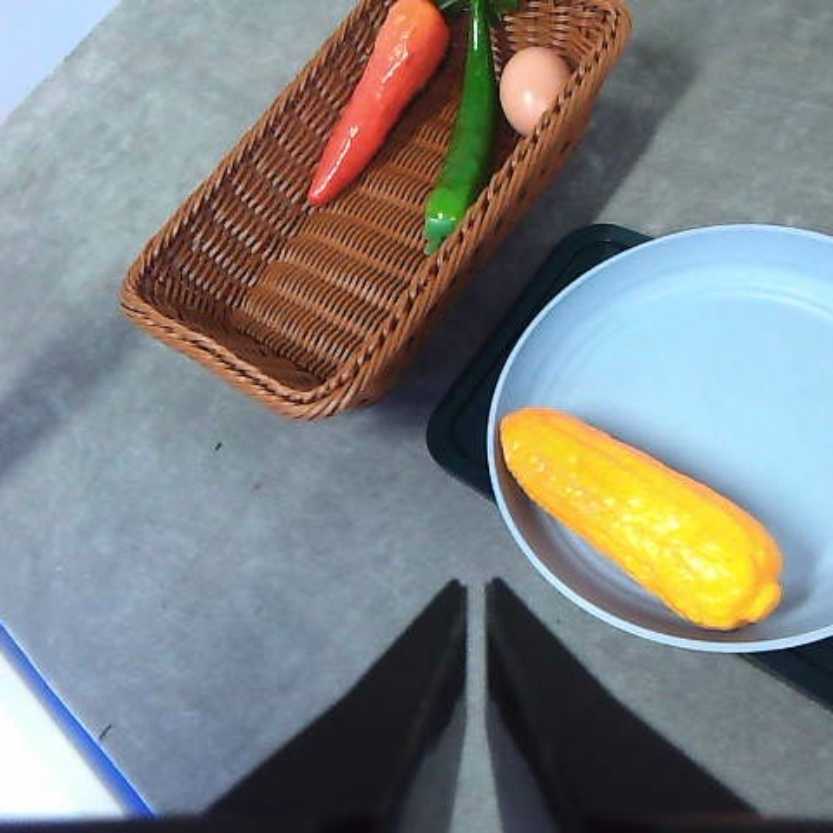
> To turn away from the corn, should the wrist camera pan left or right?
left
> Dragging the corn to the right in the image: away from the centre or toward the centre?
away from the centre
